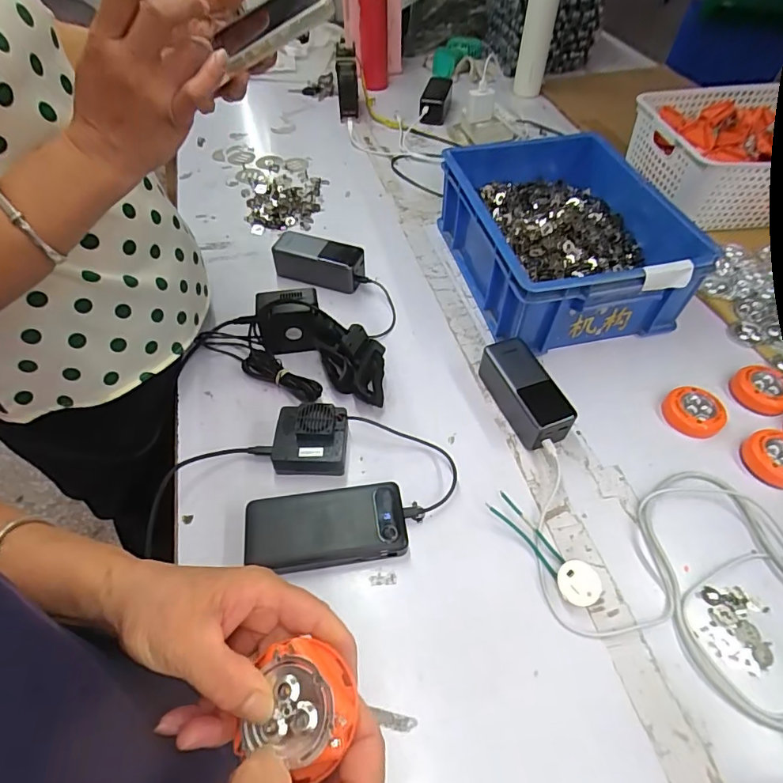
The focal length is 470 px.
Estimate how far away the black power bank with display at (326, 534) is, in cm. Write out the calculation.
Edge pixels: (244, 540), (405, 518)
Real size ≈ 16.2 cm
Size in pixels = √((405 − 244)² + (540 − 518)²) = 162 px
Distance from the camera = focal length × real size / size in pixels = 470 × 16.2 / 162 = 47.0 cm
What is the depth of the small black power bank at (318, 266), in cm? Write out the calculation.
Edge pixels: (271, 250), (365, 273)
Real size ≈ 14.3 cm
Size in pixels = √((365 − 271)² + (273 − 250)²) = 97 px
Distance from the camera = focal length × real size / size in pixels = 470 × 14.3 / 97 = 69.3 cm
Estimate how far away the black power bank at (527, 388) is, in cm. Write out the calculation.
Edge pixels: (494, 343), (558, 442)
Real size ≈ 14.1 cm
Size in pixels = √((558 − 494)² + (442 − 343)²) = 118 px
Distance from the camera = focal length × real size / size in pixels = 470 × 14.1 / 118 = 56.2 cm
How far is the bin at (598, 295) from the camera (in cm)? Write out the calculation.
Edge pixels: (445, 243), (714, 243)
Real size ≈ 39.6 cm
Size in pixels = 714 − 445 = 269 px
Distance from the camera = focal length × real size / size in pixels = 470 × 39.6 / 269 = 69.2 cm
